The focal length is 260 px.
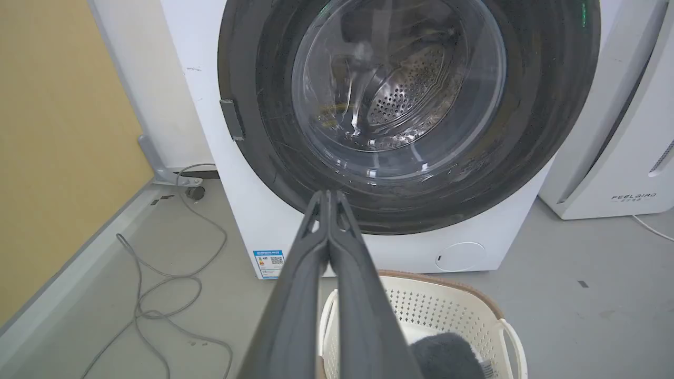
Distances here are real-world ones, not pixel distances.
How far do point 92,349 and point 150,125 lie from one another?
0.758m

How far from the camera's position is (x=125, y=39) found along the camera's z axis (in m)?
0.804

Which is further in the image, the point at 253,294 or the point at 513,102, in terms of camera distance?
the point at 253,294

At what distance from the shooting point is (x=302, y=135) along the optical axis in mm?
433

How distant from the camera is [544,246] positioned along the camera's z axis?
0.730 meters

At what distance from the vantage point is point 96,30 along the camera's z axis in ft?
2.481

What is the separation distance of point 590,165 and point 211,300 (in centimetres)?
109.6

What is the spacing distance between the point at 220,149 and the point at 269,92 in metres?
0.143

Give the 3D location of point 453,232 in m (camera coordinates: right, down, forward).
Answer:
(0.261, 0.109, 0.559)

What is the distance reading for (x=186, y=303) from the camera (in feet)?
2.182

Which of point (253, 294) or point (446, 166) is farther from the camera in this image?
point (253, 294)

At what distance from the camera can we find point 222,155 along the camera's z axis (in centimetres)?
45.2

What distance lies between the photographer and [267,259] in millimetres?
619

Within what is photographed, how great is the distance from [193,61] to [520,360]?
2.093 ft

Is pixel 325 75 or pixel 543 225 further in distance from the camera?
pixel 543 225

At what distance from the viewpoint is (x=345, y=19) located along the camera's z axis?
0.352 meters

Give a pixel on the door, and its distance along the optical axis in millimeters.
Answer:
[537,132], 356 millimeters

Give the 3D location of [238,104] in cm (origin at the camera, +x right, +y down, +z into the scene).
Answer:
(-13.8, -11.4, 37.2)
